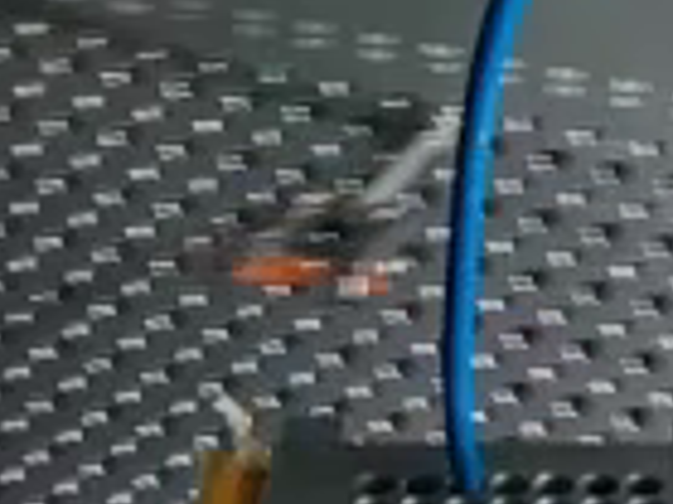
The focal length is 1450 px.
Operator: Tell me the distance from the viewpoint to the surface at (360, 55). Tell me briefly.
Robot: I'd estimate 460 millimeters.
Operator: If I'm looking through this camera, how far away is the surface at (244, 75)? Tell me briefly.
Robot: 471 millimeters.
Operator: What distance is there between the surface at (510, 331) and the surface at (244, 75)? Tell me briefly.
Robot: About 119 millimeters apart.
Operator: Estimate how far the surface at (70, 186) lies from the surface at (573, 302) in the physical scene. Tell me briefly.
Robot: Around 171 millimeters, point to point.
Operator: Compute the depth of the surface at (70, 186) in camera coordinates. Tell me briefly.
Robot: I'd say 497 millimeters.
